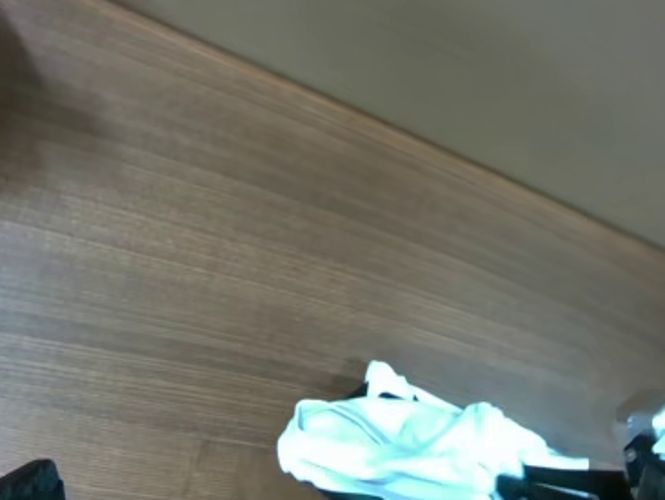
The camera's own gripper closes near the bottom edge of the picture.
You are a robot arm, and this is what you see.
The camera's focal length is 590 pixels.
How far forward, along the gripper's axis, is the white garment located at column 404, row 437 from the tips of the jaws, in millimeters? 231 mm
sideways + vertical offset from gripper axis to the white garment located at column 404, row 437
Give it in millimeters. right: 32 mm / down: 189 mm
